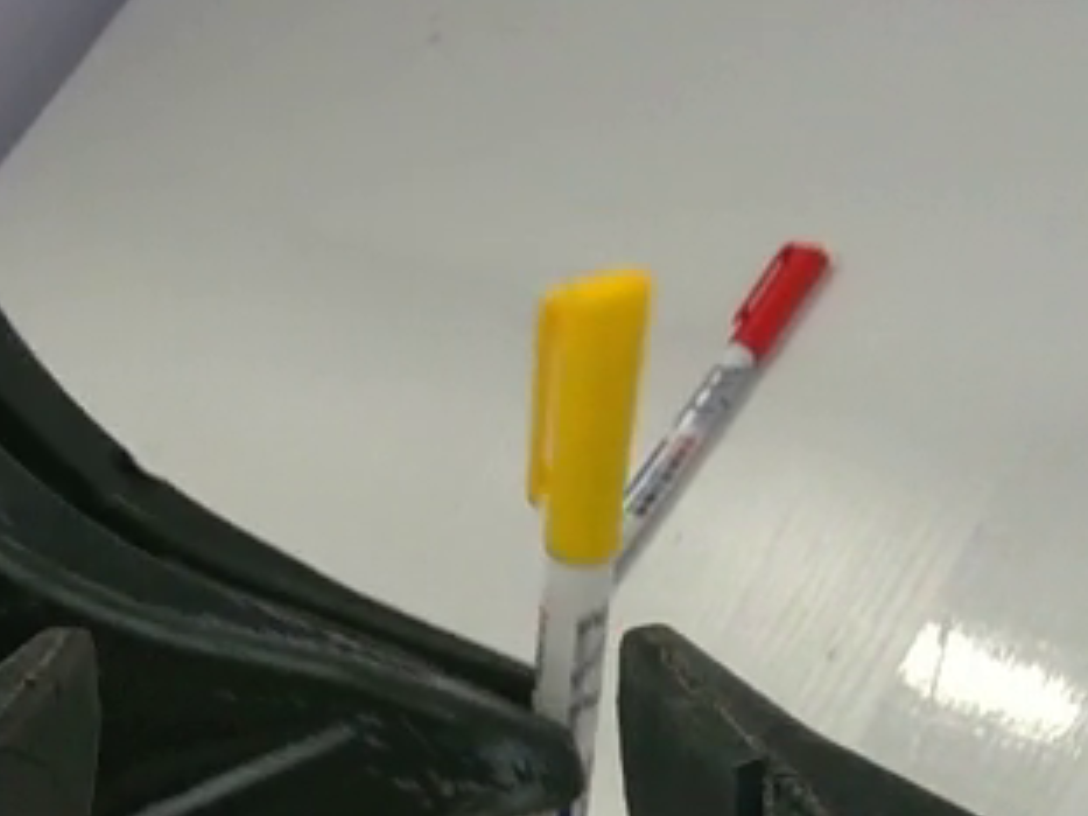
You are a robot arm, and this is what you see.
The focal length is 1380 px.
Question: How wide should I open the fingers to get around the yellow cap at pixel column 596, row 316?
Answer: 0.013 m.

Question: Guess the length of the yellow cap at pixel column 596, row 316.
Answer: 0.042 m.

